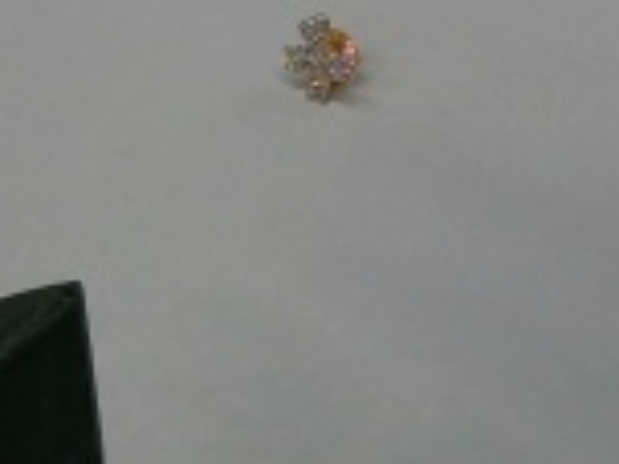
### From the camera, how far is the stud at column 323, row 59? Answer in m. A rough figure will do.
0.19 metres

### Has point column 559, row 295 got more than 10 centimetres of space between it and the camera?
yes

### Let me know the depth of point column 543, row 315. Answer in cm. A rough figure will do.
15 centimetres

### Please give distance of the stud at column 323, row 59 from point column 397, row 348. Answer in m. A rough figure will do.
0.07 metres

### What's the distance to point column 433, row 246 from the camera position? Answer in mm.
161 millimetres

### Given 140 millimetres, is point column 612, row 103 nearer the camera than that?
no

